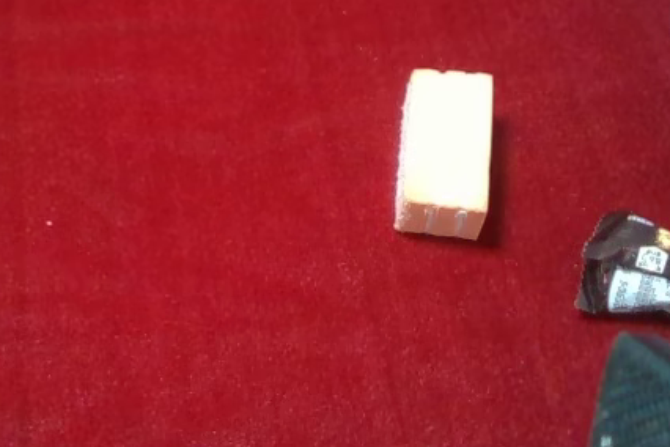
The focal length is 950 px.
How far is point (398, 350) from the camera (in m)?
0.37
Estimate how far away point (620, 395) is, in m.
0.11
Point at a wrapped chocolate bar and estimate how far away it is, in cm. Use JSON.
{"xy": [656, 274], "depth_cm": 35.6}
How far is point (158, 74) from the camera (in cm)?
44.0
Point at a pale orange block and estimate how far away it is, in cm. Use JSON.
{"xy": [445, 150], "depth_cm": 38.3}
